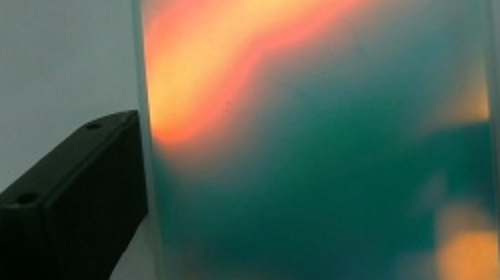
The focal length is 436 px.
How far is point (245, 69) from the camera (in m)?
0.088
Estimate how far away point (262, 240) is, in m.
0.089
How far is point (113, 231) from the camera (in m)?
0.075
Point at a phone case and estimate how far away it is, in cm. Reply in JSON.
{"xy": [317, 108], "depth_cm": 8.8}
